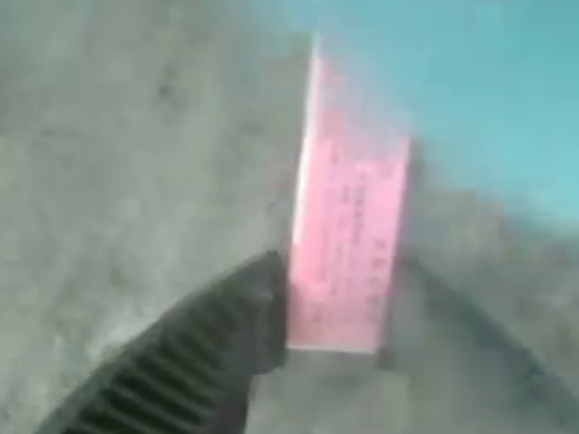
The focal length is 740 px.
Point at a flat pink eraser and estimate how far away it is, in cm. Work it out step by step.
Pixel: (348, 215)
Endpoints: (334, 350), (362, 94)
Apparent size = sqrt((362 - 334)**2 + (350 - 94)**2) = 258 px
Actual size ~ 4.3 cm
Distance = focal length * actual size / apparent size = 740 * 4.3 / 258 = 12.3 cm
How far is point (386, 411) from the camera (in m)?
0.131
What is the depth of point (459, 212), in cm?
12.6
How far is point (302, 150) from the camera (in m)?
0.117
